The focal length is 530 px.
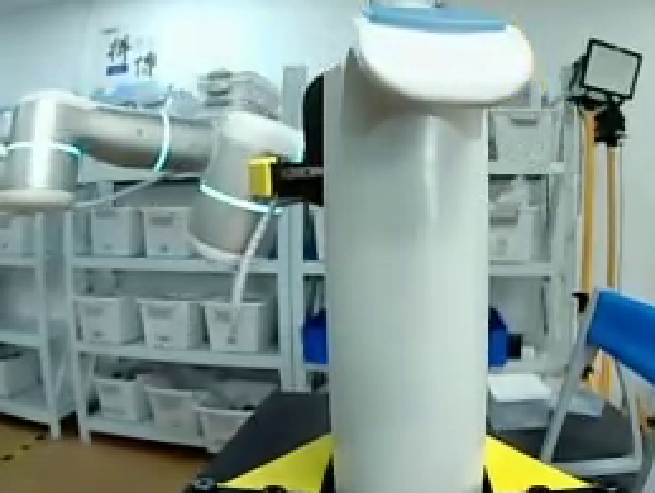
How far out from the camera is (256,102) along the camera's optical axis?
7.816 feet

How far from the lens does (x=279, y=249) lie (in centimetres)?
228.0

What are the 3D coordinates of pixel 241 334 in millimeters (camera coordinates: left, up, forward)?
(393, -394, 2367)

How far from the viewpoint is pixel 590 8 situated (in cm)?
250.1

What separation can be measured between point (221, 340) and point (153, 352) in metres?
0.35

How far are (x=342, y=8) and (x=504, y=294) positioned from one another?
177.2 centimetres

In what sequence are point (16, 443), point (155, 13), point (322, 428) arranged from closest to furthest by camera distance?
point (322, 428) → point (16, 443) → point (155, 13)

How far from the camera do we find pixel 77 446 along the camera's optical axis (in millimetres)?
2422

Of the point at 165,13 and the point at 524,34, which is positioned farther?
the point at 165,13

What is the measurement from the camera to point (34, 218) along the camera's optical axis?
253.0cm

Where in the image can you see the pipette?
[405,236]

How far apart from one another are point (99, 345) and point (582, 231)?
2.28 m

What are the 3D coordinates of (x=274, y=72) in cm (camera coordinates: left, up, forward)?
(30.9, 94.8, 281.2)

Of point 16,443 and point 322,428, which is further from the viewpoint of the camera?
point 16,443

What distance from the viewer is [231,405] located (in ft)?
7.84

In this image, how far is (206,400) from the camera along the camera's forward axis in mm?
2335

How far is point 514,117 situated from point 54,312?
266.8 centimetres

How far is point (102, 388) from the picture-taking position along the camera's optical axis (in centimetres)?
254.1
